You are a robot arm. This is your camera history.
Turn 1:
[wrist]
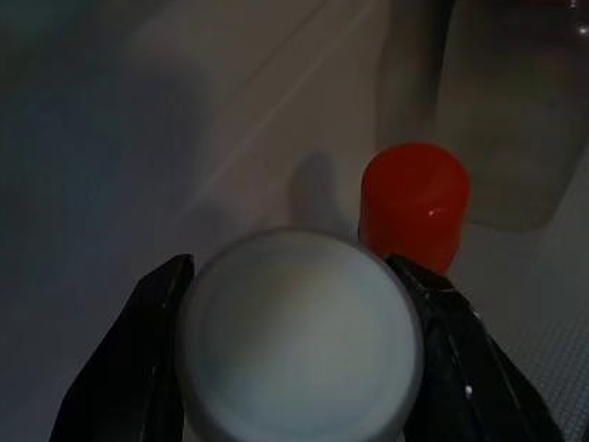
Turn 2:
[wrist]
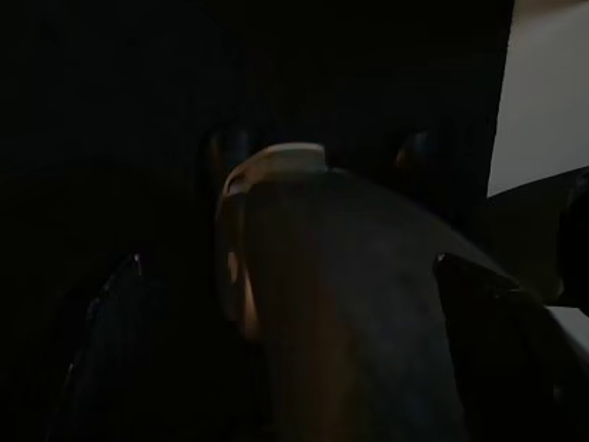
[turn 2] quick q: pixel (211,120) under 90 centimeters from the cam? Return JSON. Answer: {"answer": true}
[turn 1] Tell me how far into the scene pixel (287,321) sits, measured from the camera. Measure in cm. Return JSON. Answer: {"answer_cm": 8.2}
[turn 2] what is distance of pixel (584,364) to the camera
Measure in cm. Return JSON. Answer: {"answer_cm": 7.9}
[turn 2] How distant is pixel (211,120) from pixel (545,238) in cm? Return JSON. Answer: {"answer_cm": 34.8}
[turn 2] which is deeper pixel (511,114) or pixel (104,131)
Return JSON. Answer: {"answer": "pixel (511,114)"}
